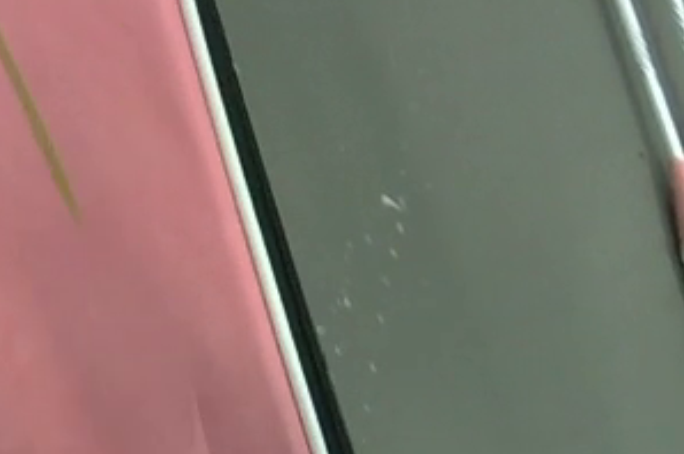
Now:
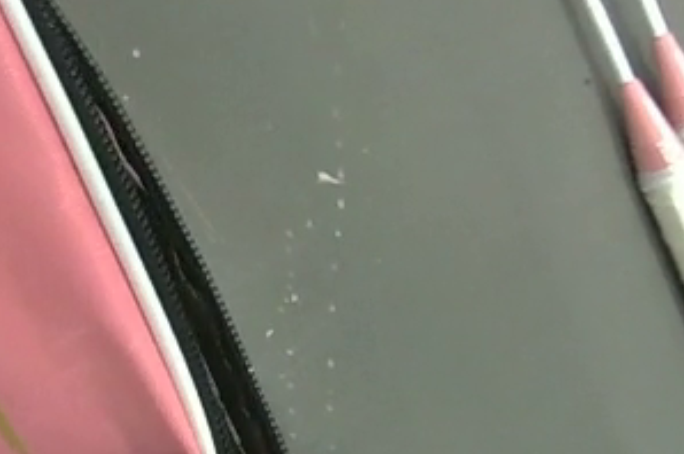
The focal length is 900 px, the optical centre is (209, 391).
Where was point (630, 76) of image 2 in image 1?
[681, 155]
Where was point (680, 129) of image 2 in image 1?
out of view
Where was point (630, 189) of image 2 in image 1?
[672, 258]
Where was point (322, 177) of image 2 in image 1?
[385, 200]
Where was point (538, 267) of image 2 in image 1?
[576, 315]
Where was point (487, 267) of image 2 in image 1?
[528, 306]
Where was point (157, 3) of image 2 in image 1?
[259, 28]
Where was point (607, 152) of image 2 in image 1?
[652, 221]
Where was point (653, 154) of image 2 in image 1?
out of view
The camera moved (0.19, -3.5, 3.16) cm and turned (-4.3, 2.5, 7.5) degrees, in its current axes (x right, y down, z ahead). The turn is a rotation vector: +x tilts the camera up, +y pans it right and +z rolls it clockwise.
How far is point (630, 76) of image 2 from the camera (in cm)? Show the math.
In image 1: (681, 155)
Lens distortion: small
Corrected for the turn = (681, 155) rotated by (4.3, -2.5, -7.5) degrees = (604, 29)
Shift in y = 29 - 76 = -47 px
Pixels from centre = 29 - 391 = -362 px
Depth = (focal length * move down - pixels from centre * move ahead) / shift = (900 * (-3.5) - (-362) * 3.16) / (-47) = (-3150 - (-1143.92)) / (-47) = -2006.08 / (-47) = 42.7 cm
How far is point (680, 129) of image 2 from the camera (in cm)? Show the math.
In image 1: out of view, so can't triangulate
Depth ≈ 44.3 cm
